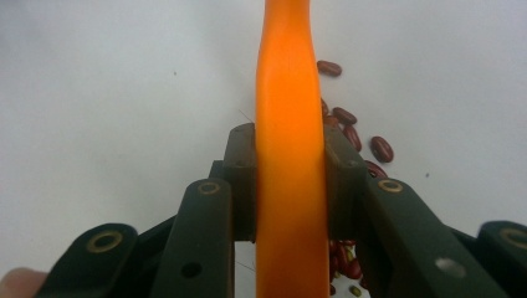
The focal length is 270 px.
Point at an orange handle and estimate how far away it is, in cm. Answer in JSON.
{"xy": [291, 220], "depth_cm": 8.2}
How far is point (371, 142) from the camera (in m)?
0.155
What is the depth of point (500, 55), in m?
0.158
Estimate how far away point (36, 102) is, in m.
0.181
